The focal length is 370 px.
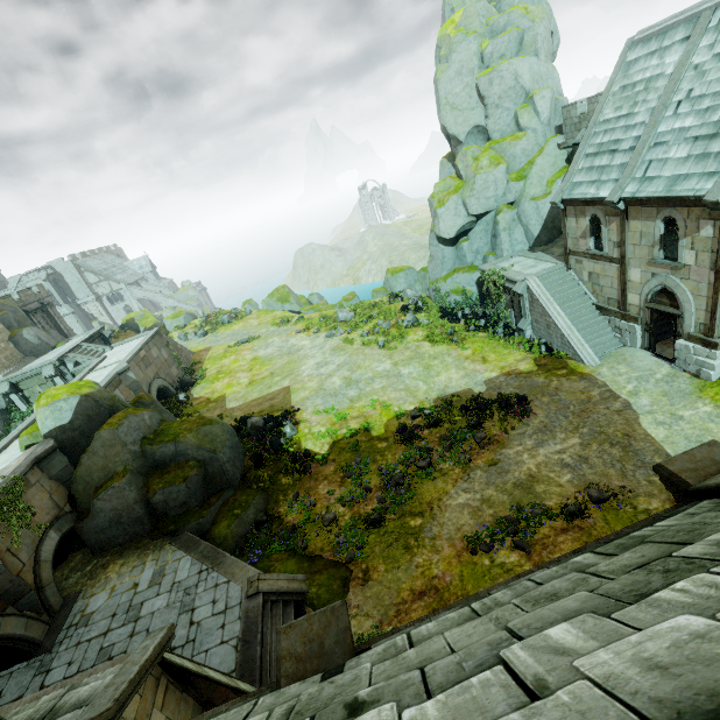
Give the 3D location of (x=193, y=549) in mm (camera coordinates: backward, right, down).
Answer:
(-15331, -6851, 7830)

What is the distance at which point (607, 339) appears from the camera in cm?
1988

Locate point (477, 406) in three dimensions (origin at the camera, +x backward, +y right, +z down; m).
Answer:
(-18.65, 5.88, 2.33)

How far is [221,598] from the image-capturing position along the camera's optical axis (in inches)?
508

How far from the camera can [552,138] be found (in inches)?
980

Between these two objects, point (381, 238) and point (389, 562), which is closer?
point (389, 562)

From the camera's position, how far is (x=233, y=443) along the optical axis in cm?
1889

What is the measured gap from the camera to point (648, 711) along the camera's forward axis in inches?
55.9

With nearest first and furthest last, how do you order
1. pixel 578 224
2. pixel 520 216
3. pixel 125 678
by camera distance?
pixel 125 678 → pixel 578 224 → pixel 520 216

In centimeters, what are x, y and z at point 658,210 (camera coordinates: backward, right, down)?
(-1539, 1233, -616)

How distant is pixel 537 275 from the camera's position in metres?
22.0

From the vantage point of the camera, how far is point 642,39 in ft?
56.6

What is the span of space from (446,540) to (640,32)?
24220 mm

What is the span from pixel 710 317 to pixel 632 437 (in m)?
5.81

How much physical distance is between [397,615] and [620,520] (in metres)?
7.76

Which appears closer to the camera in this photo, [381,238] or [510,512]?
[510,512]

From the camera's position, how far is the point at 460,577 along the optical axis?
1166 centimetres

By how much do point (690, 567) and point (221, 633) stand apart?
13536mm

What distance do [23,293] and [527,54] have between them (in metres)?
48.9

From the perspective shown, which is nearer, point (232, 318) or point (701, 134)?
point (701, 134)

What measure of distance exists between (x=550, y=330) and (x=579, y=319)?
5.03 feet

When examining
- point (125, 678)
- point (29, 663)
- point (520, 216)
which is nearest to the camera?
point (125, 678)

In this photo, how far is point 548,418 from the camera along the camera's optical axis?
16.9 m
